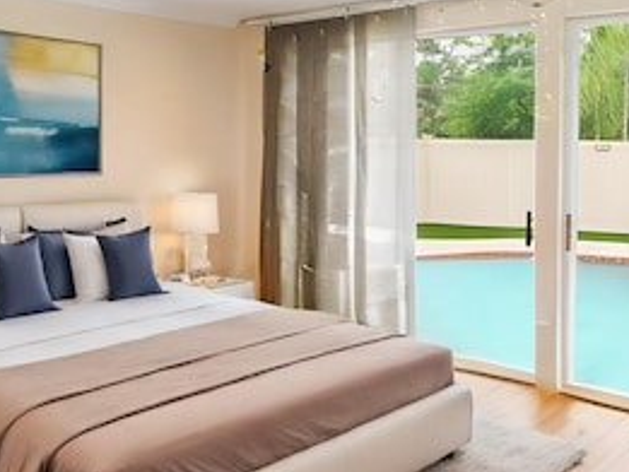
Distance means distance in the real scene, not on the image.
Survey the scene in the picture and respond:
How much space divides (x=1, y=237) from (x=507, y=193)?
5520mm

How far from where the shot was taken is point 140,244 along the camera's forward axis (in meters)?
4.59

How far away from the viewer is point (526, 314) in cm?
619

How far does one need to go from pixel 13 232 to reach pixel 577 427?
3496 millimetres

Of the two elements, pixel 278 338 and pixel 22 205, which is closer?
pixel 278 338

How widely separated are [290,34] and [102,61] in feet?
4.31

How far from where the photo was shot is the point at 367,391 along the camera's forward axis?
2955mm

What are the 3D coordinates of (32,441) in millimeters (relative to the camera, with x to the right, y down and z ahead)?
(-859, 640, 2505)

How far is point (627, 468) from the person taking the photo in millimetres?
3137

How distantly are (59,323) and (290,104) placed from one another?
7.59ft

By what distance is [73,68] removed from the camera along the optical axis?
16.0 feet

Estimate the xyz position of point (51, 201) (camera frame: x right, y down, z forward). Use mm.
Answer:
(-1647, -256, 4938)

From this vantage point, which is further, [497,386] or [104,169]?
[104,169]

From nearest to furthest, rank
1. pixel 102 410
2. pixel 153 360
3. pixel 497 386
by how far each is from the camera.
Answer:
pixel 102 410 → pixel 153 360 → pixel 497 386

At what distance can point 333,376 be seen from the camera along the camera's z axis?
2.93 m

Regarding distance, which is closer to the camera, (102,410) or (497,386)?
(102,410)

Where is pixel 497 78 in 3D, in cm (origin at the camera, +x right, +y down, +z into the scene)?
(186, -159, 665)

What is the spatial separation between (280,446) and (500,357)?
8.80ft

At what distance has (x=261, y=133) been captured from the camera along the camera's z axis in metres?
5.77

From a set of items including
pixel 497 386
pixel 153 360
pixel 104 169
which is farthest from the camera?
pixel 104 169

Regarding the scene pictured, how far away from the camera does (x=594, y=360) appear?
15.6 feet

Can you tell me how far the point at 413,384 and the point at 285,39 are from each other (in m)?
3.16

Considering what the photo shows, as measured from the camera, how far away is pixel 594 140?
6745 mm
